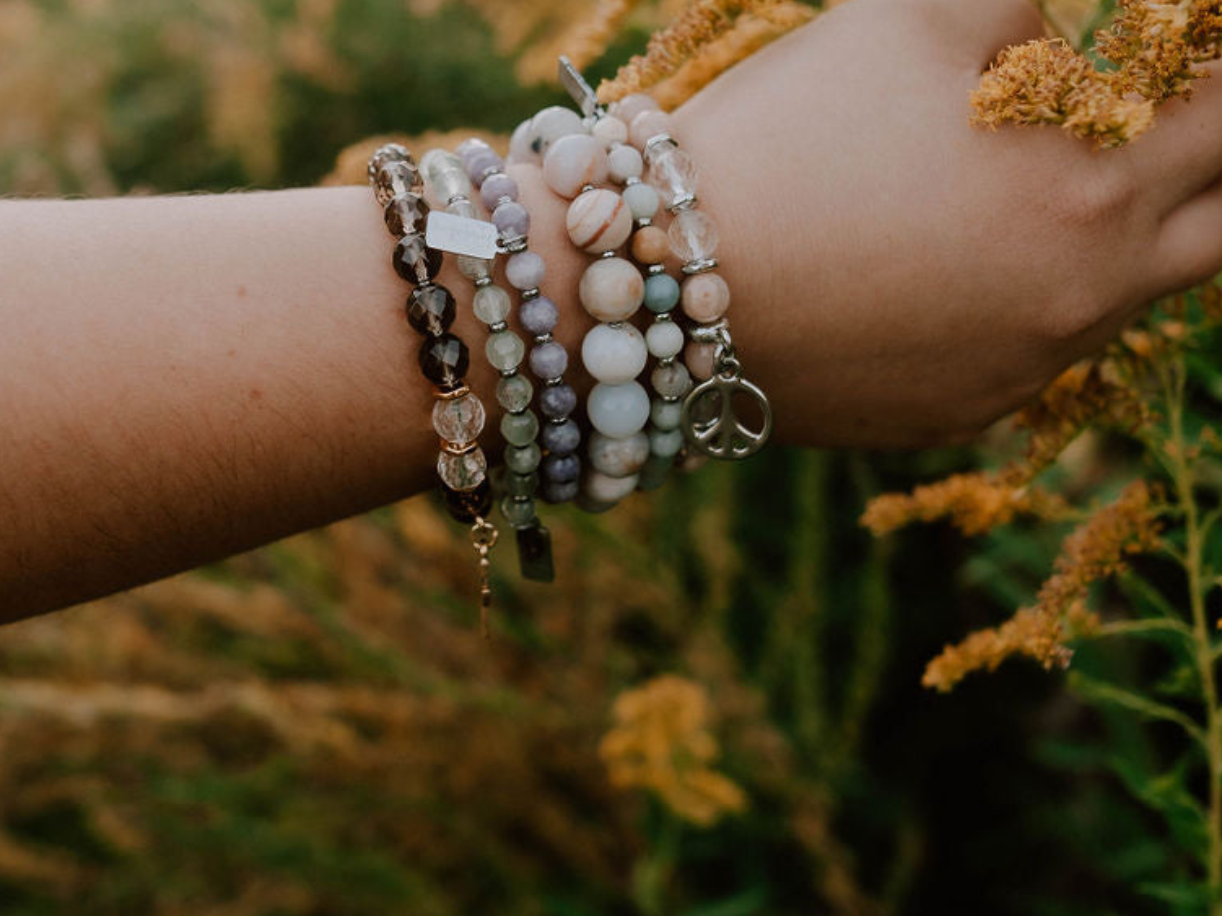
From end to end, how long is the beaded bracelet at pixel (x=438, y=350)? 3.0 in
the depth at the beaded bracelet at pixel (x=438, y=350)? 10.2 in
